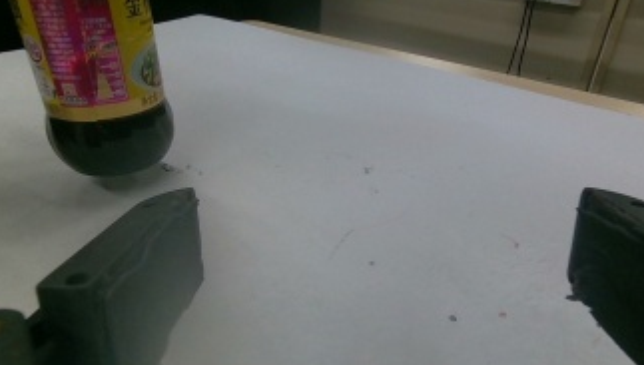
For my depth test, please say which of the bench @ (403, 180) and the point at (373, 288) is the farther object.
bench @ (403, 180)

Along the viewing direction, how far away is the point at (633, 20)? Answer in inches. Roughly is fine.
48

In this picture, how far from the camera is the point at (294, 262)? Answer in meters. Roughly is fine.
0.21

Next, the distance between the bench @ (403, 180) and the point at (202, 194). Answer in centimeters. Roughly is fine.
12

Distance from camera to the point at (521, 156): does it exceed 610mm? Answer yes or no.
no

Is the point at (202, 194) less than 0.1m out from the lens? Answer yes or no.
no

